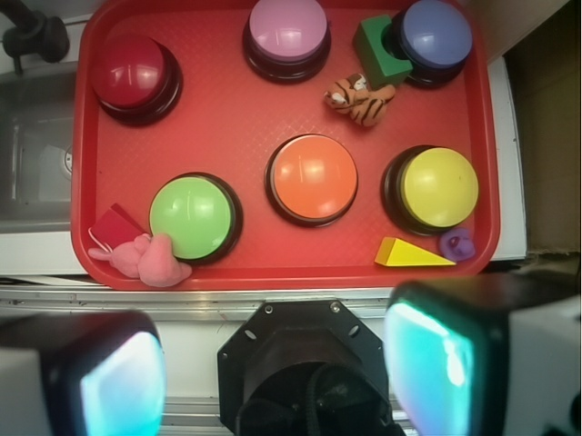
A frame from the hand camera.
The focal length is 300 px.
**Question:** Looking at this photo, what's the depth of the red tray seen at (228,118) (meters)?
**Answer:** Estimated at 0.296 meters.

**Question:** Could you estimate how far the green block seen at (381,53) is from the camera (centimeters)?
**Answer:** Approximately 26.8 centimeters.

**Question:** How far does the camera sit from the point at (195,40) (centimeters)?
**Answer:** Close to 29.8 centimeters.

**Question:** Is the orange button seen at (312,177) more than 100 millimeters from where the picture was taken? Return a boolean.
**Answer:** true

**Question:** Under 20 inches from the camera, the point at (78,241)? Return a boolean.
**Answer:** true

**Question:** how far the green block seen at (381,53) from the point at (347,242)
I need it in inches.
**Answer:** Somewhere around 7.1 inches.

